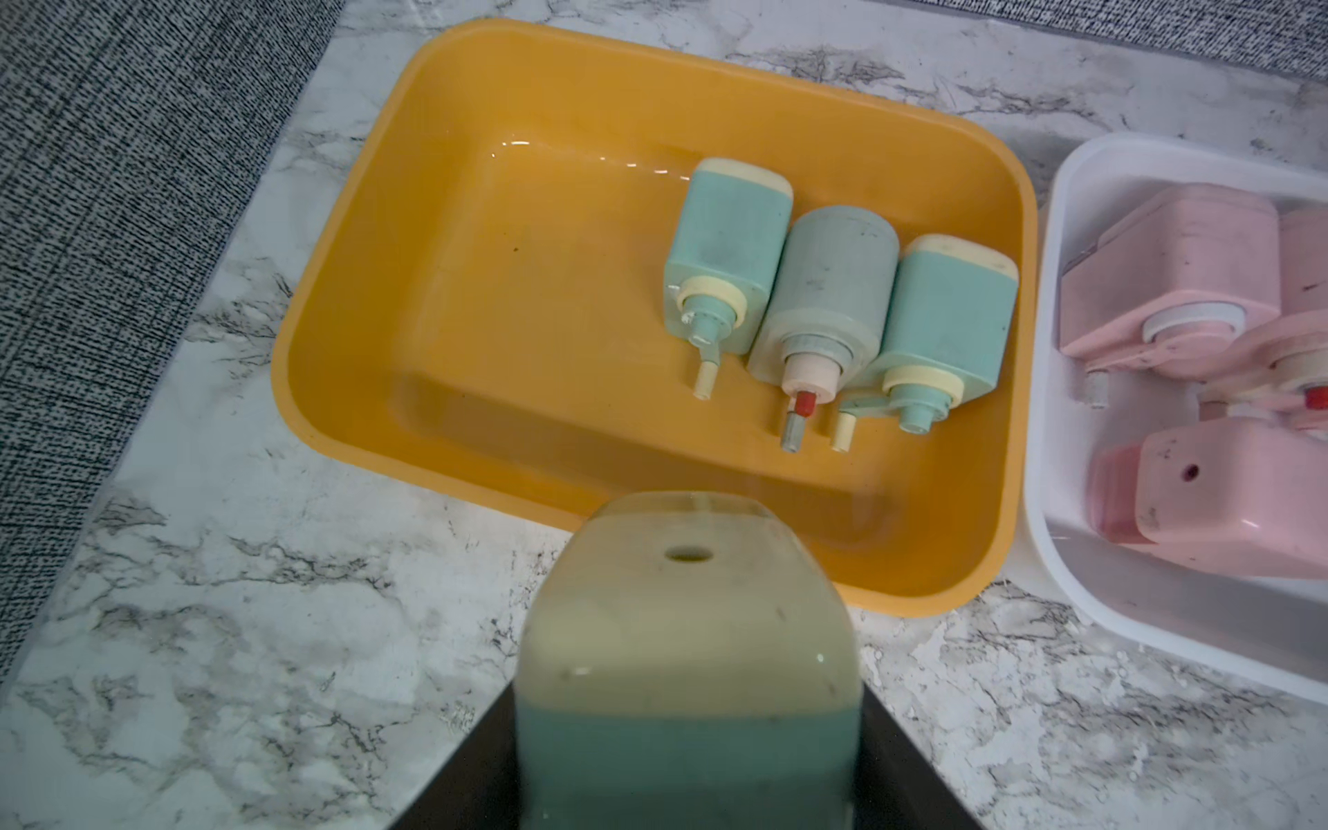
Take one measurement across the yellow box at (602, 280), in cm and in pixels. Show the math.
Real size ≈ 35.4 cm
Endpoints: (334, 210), (1028, 393)
Size in pixels = sqrt((1028 - 334)^2 + (393 - 210)^2) = 718 px
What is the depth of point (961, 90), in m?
0.343
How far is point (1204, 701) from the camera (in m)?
0.249
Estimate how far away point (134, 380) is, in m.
0.294
